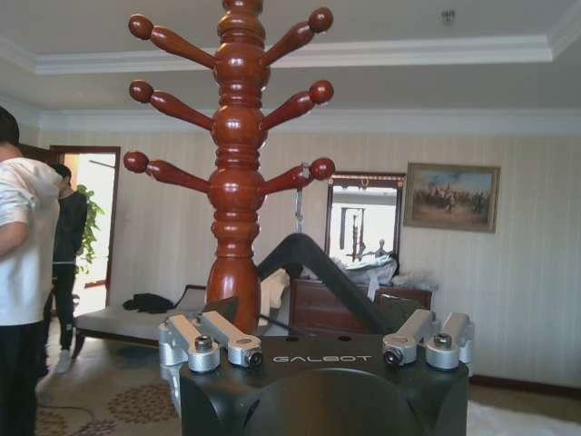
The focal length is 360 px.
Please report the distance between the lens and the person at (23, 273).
1.4 metres from the camera.
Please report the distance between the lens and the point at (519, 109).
3.3 metres from the camera.
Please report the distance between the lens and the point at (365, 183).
3.5 metres from the camera.
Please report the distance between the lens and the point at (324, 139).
3.6 metres from the camera.
